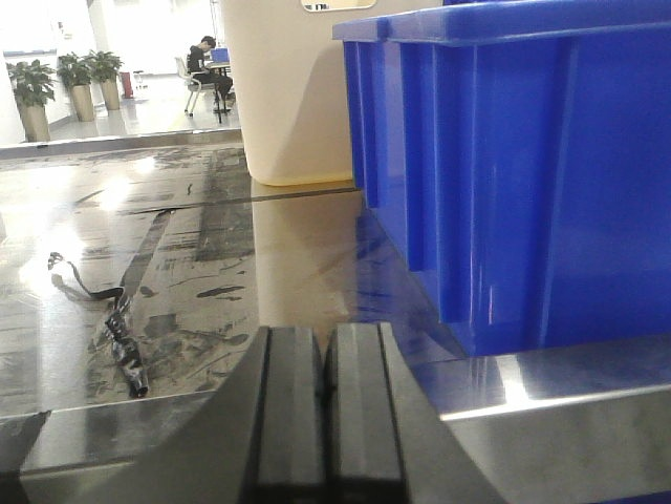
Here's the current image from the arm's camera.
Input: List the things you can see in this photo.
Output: I can see a blue bin, a cream container, a scuffed metal surface, a twisted dark strip, gripper fingers, potted plants, and a person seated on a chair at a table.
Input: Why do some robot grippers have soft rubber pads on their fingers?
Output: Rubber pads add grip and help keep the gripper from damaging what it holds.
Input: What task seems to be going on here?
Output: Unclear; perhaps picking up or sorting items
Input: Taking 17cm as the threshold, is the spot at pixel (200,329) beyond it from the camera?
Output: yes
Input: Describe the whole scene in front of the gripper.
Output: The gripper faces a shiny, scuffed metal surface with a large blue plastic bin on the right and a cream-coloured container behind it. A twisted dark strip lies on the left of the surface. In the bright background there are potted plants and a person sitting at a table.
